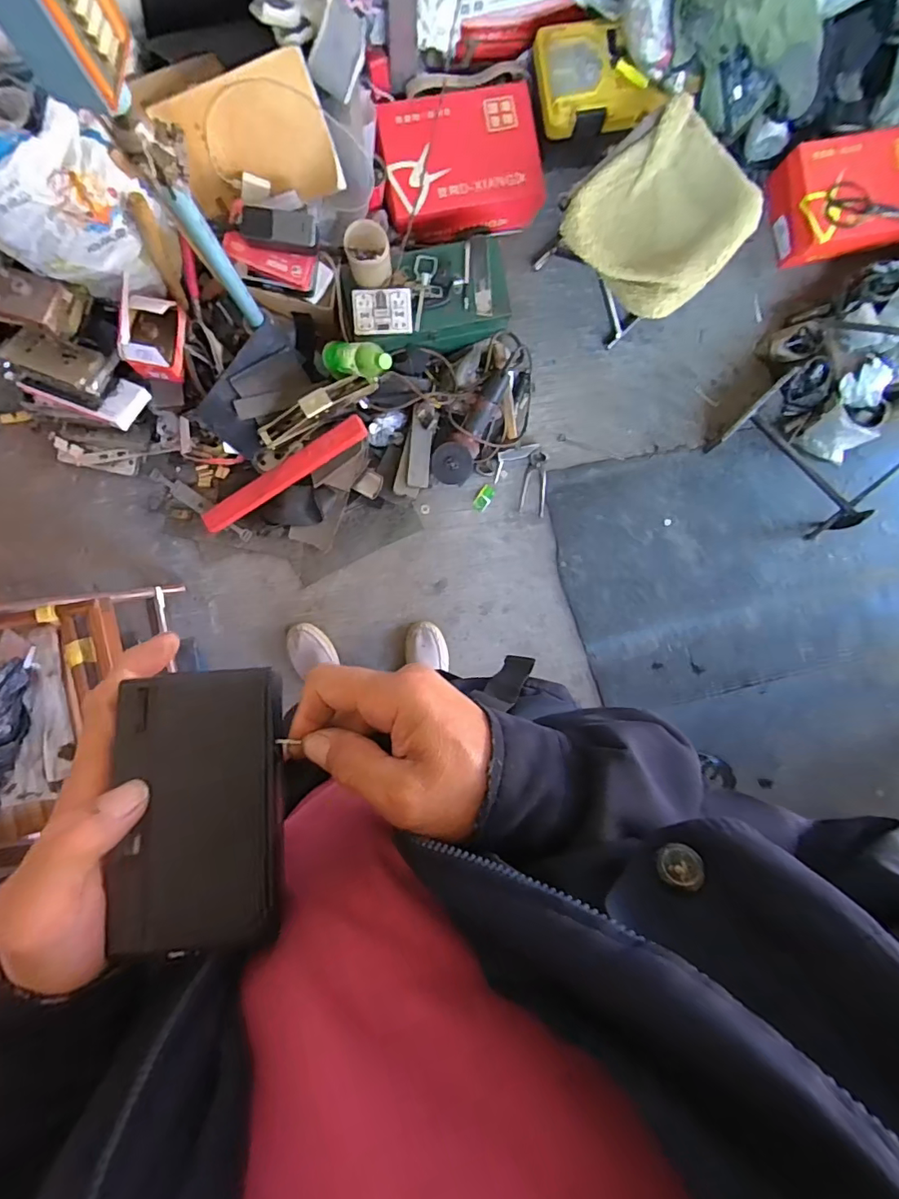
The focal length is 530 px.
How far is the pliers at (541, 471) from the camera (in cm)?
134.3
